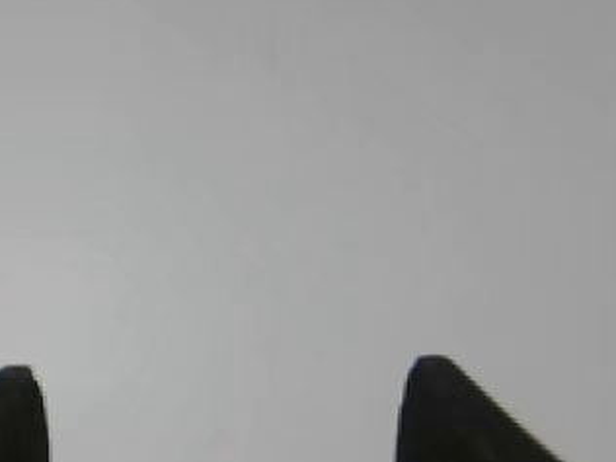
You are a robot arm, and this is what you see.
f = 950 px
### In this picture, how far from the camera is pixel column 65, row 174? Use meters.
Maybe 0.380 meters.

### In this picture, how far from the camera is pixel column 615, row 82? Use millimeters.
The camera is 431 millimeters from pixel column 615, row 82.

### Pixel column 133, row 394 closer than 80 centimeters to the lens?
yes

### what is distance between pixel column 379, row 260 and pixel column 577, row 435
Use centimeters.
The distance is about 9.5 centimeters.

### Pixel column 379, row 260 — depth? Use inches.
The depth is 14.8 inches.

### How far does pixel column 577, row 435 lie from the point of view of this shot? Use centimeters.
I'd say 34.9 centimeters.

